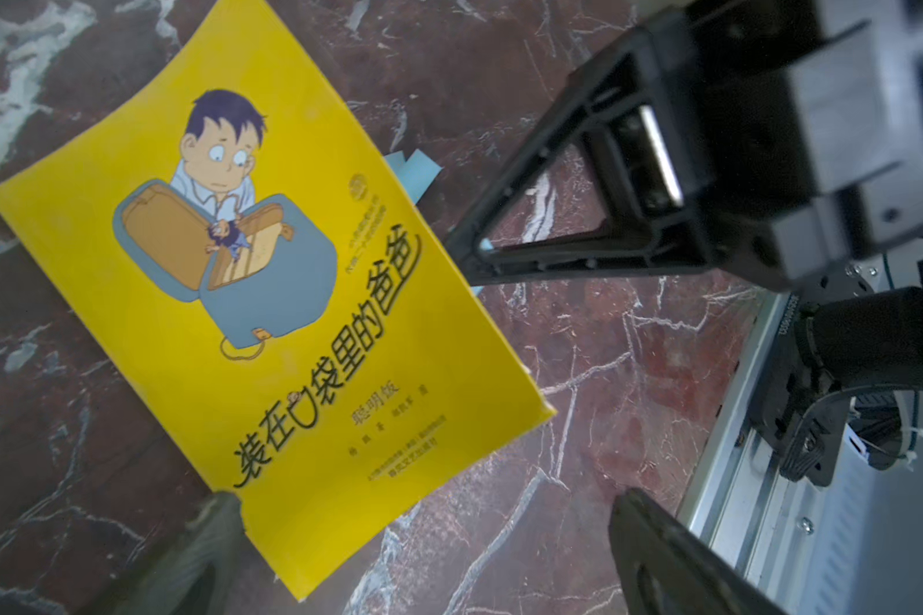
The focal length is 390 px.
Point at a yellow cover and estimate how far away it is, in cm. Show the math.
Position in the image: (265, 287)
Endpoints: (128, 101), (427, 493)
Size in pixels = sqrt((427 - 128)**2 + (493 - 101)**2) = 493 px
True size ~ 21.1 cm
Distance from the camera = focal length * true size / size in pixels = 390 * 21.1 / 493 = 16.7 cm
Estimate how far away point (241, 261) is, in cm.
17.0
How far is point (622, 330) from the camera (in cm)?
26.9
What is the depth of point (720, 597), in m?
0.06
